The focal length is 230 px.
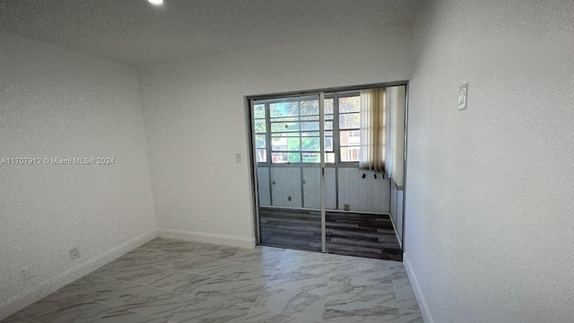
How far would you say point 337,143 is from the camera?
4.21m

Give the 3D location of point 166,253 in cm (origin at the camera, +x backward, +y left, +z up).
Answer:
(-298, 156, -119)

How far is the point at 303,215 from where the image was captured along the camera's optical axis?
3.83 metres

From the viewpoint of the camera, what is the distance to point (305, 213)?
3850 mm

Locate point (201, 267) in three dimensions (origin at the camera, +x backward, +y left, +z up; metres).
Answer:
(-2.64, 0.98, -1.22)

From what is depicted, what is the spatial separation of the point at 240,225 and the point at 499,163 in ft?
8.97

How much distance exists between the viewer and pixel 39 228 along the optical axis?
2180mm

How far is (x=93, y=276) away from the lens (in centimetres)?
252

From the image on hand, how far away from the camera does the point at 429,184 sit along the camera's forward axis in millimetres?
1729

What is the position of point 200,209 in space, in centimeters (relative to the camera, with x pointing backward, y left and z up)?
(-319, 120, -67)

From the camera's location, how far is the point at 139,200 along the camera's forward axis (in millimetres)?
3184

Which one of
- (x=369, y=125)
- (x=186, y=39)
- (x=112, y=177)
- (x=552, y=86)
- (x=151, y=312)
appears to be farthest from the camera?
(x=369, y=125)

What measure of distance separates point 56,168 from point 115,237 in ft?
3.46

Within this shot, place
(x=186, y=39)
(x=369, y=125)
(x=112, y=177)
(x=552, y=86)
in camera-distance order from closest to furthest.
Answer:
(x=552, y=86) → (x=186, y=39) → (x=112, y=177) → (x=369, y=125)

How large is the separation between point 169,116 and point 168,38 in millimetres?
1080

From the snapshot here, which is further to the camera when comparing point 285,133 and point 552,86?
point 285,133

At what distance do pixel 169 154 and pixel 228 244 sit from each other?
149 cm

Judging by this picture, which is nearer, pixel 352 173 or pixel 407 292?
pixel 407 292

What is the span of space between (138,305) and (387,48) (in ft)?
11.1

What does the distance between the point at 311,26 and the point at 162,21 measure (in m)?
1.32

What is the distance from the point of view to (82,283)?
240 centimetres

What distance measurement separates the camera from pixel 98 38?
7.30 ft

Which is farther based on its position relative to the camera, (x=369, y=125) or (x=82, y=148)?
(x=369, y=125)
